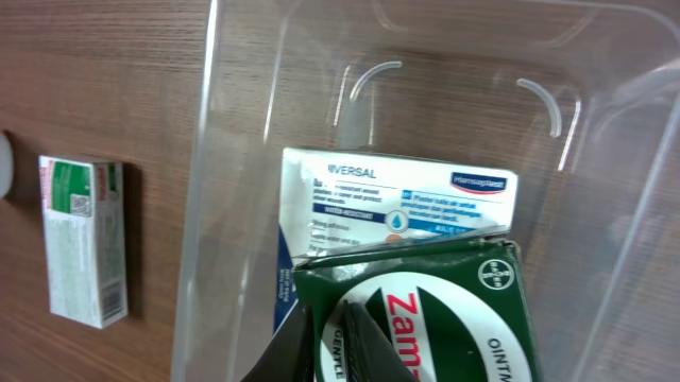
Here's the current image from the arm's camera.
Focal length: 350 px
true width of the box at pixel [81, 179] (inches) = 2
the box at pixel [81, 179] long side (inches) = 5
